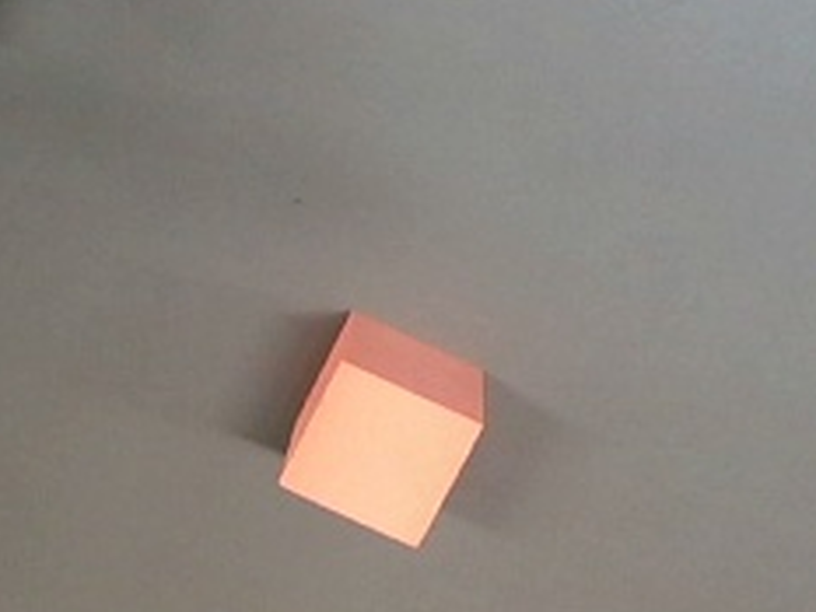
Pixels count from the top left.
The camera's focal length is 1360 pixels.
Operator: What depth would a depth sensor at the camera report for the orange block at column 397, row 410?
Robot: I'd estimate 528mm.
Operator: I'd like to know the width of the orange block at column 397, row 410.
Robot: Probably around 63mm.
